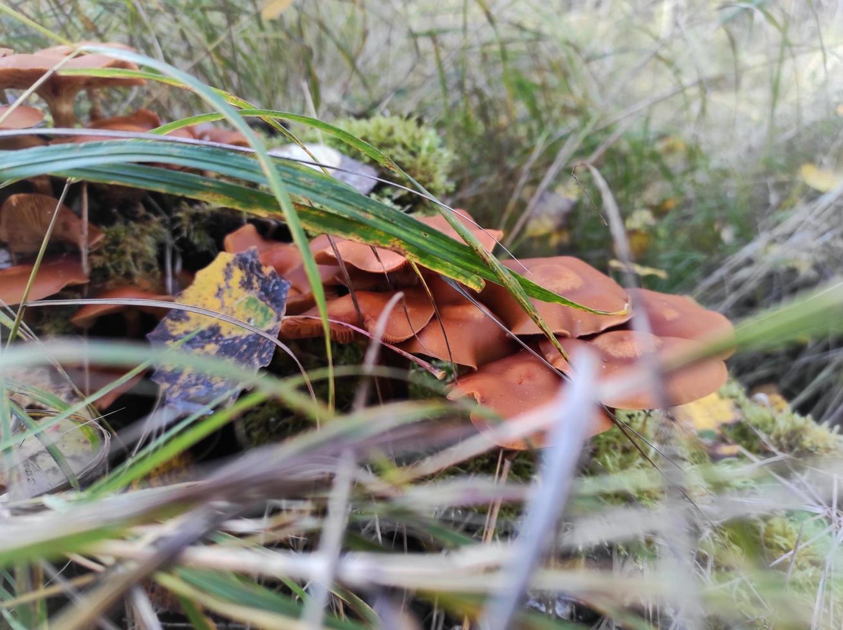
Estimate the physical length of the cluster of mushroom near <486, 328> from the picture. Give it in millimeters.
Answer:
My estimate is 156 millimeters.
Estimate the physical length of the brown mushroom cap near <630, 364> from the picture. Give it in millimeters.
Answer:
My estimate is 53 millimeters.
What does the fallen leaf near <222, 336> measure across, in millimeters?
Answer:
34 millimeters wide.
How far does the brown mushroom cap near <630, 364> lie from the point of view of this shot, in millimeters?
Answer:
Maybe 175 millimeters.
